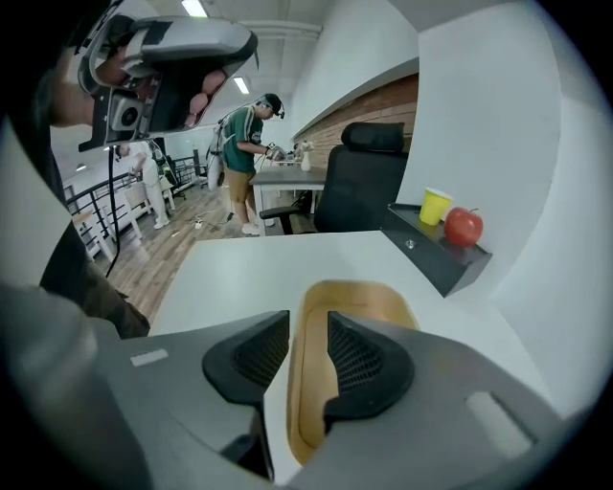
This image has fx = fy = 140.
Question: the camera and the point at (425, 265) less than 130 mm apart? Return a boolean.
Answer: False

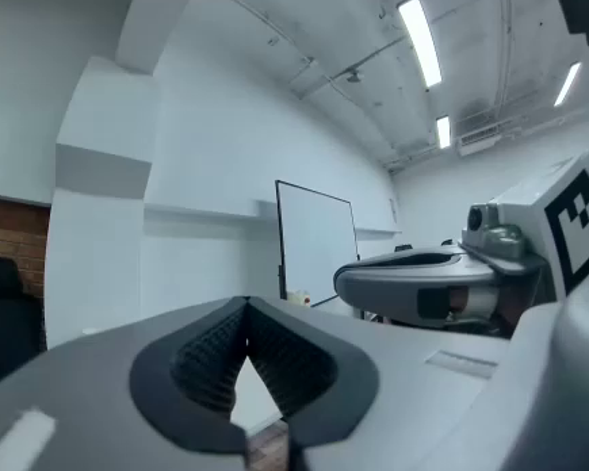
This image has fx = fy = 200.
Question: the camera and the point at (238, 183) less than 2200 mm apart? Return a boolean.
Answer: True

